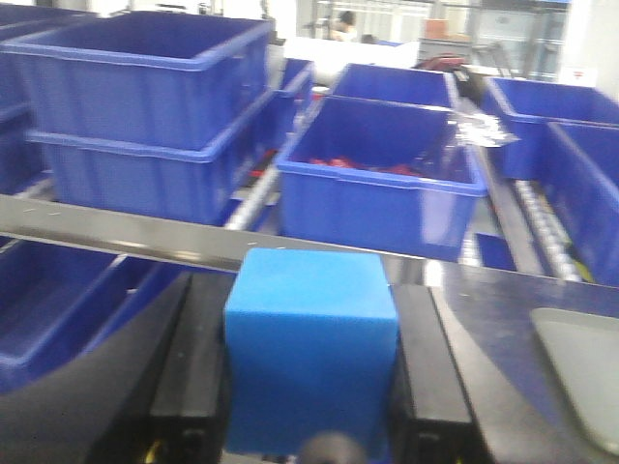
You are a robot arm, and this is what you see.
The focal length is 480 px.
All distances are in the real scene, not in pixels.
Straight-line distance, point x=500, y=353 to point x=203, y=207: 22.3 inches.
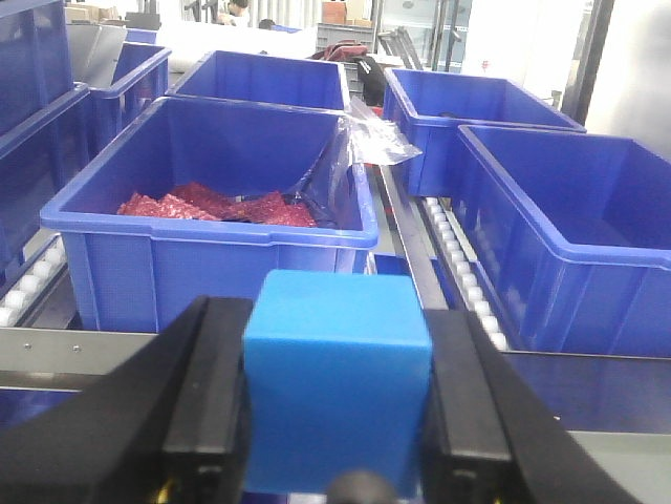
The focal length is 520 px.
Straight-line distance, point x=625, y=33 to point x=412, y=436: 56.8 inches.
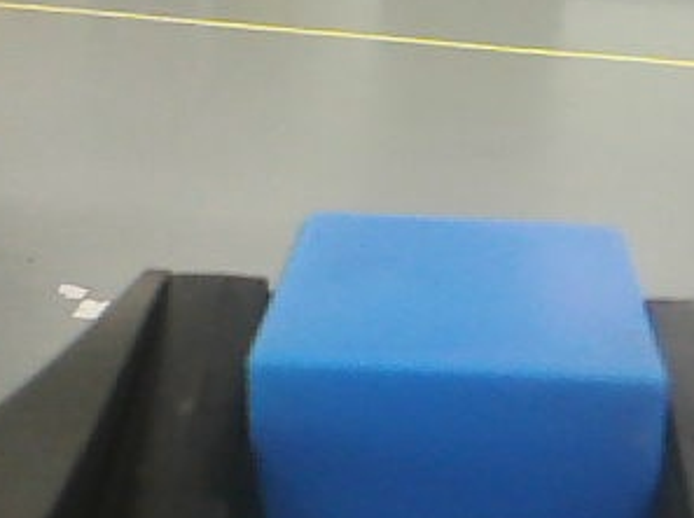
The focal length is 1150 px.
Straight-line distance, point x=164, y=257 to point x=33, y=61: 55.2 inches.
